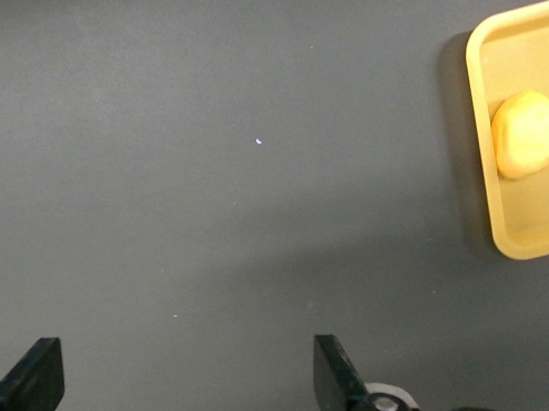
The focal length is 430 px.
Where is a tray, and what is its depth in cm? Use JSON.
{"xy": [517, 48], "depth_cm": 45.2}
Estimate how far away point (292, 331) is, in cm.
50.8
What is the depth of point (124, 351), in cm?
51.2
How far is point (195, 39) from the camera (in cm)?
45.8
